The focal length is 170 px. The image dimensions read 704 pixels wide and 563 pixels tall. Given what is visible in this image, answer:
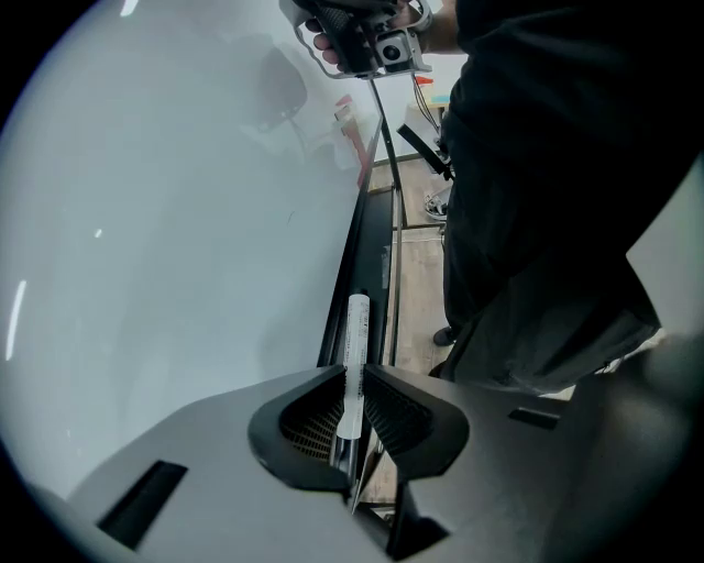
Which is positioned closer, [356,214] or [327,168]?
[327,168]

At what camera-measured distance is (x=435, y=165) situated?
20.7cm

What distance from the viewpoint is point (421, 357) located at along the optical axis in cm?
79.3

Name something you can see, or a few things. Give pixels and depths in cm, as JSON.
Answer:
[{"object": "wooden floor", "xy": [418, 287], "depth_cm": 96.5}, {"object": "whiteboard marker", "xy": [358, 324], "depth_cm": 11.3}, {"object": "dark tray", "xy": [369, 236], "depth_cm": 18.1}]

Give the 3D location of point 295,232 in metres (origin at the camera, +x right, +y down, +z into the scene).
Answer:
(-0.040, -0.034, 0.110)

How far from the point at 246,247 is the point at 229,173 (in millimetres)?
41

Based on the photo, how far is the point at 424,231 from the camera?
3.469ft

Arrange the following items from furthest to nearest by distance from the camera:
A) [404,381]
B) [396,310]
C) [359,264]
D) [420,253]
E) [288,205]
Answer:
[420,253] > [396,310] > [359,264] > [288,205] > [404,381]

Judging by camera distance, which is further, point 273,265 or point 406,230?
point 406,230

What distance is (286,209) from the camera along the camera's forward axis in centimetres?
10.2

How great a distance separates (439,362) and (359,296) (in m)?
0.870

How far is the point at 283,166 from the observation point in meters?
0.097

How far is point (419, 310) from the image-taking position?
90.6cm

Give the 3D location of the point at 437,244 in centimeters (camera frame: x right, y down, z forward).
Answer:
(56.7, -25.1, 103.7)

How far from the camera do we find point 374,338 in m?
0.123

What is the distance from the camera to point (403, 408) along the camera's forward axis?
67 mm

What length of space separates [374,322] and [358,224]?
12.3 centimetres

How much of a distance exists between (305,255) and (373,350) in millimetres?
87
